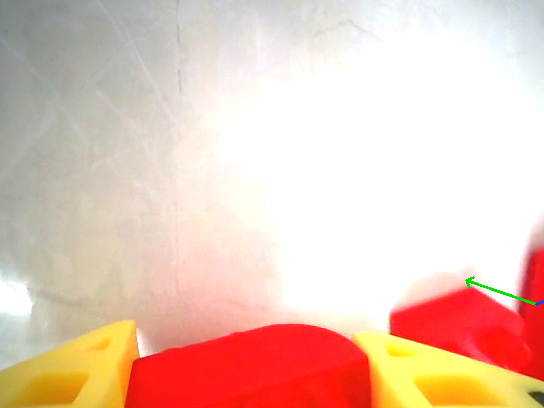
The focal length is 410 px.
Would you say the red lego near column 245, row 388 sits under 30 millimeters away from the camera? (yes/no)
no
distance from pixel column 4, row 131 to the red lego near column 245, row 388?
approx 68 millimeters
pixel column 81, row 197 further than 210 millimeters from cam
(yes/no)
no
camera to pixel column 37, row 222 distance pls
Looks like 85 millimeters.
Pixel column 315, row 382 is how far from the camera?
I'd say 75 millimeters.
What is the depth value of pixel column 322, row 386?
75 millimeters, roughly.
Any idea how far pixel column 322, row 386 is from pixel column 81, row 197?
Approximately 62 millimeters.
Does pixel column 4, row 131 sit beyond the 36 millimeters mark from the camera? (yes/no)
yes
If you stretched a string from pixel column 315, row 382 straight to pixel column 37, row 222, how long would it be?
I get 66 millimeters.
